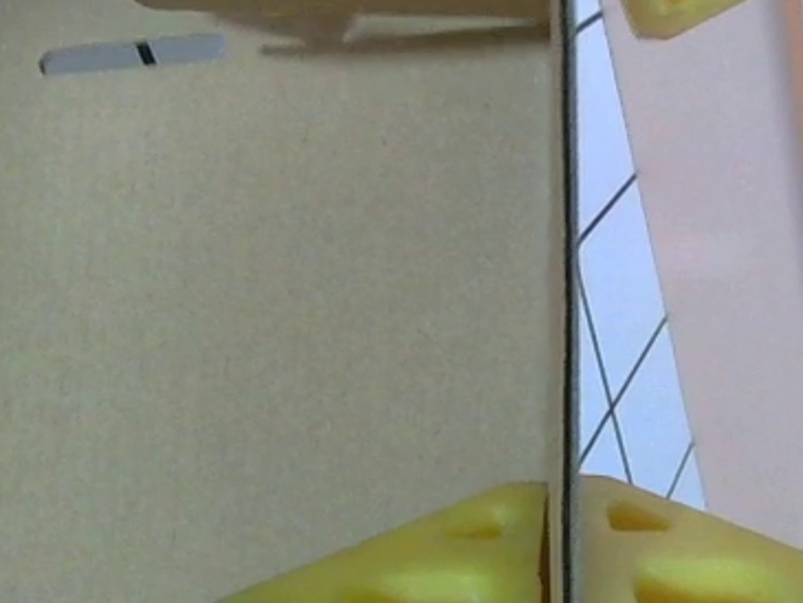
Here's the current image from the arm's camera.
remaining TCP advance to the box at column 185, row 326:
56 mm.
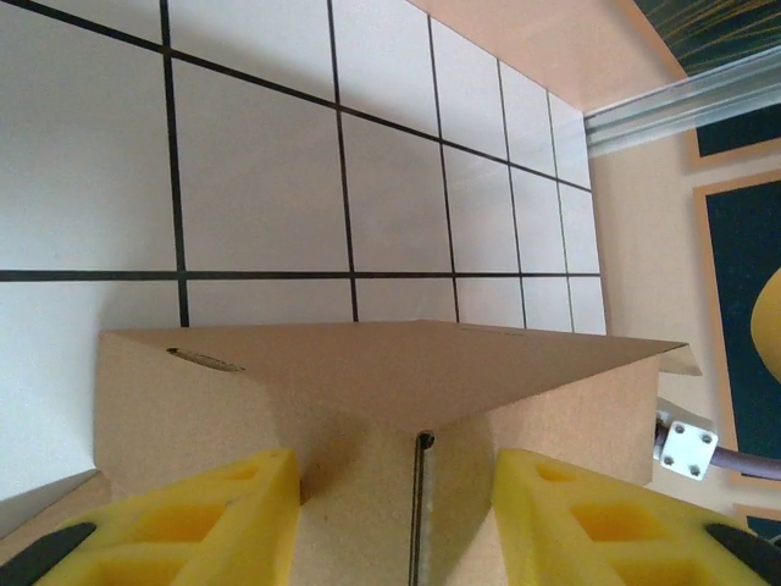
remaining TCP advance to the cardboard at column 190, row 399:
33 mm.
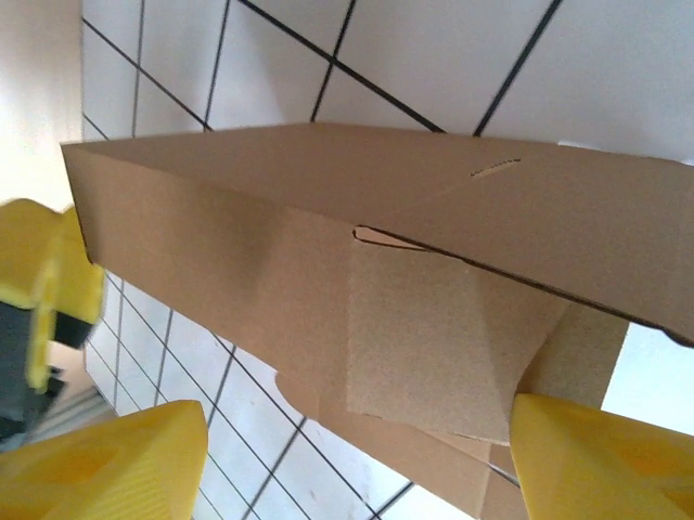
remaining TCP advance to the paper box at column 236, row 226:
44 mm.
